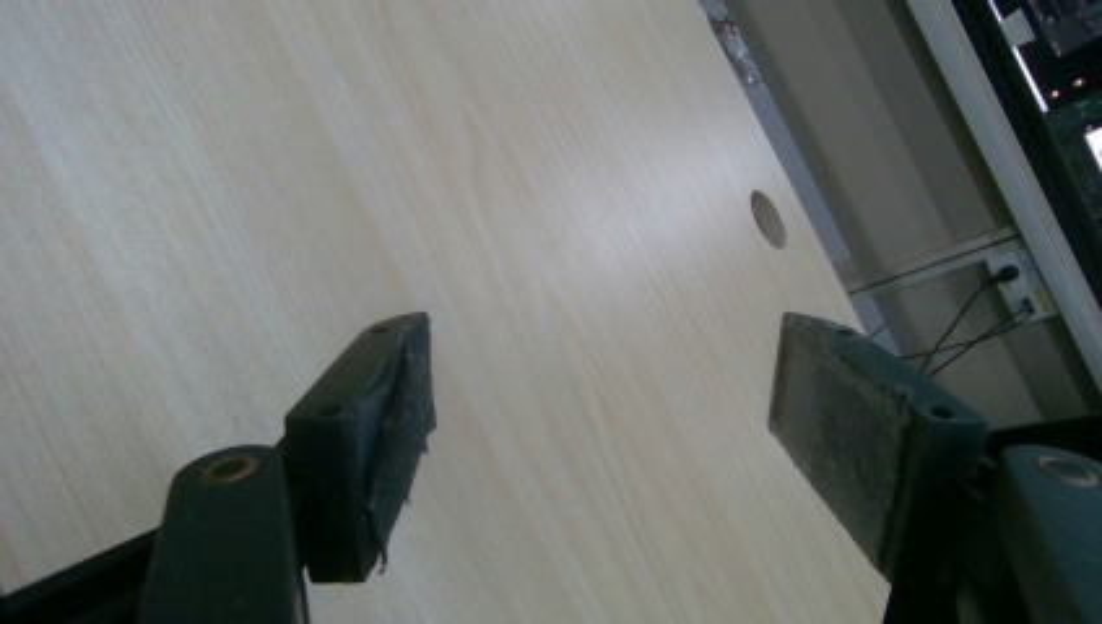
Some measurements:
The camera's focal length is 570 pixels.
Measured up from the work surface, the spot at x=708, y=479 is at 0.000 m.
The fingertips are 0.098 m off the work surface.
